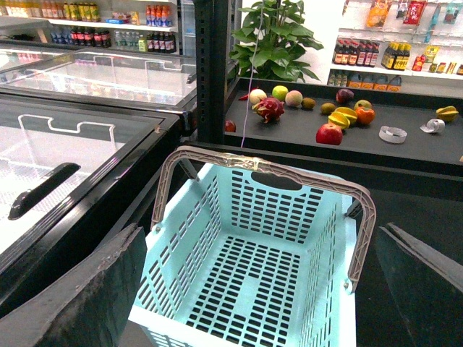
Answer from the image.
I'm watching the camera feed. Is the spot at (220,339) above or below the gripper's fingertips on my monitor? below
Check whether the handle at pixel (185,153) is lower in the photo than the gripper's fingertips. no
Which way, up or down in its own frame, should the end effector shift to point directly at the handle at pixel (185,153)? down
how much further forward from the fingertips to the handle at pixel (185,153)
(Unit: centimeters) 30.4 cm
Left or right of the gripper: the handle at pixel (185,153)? left
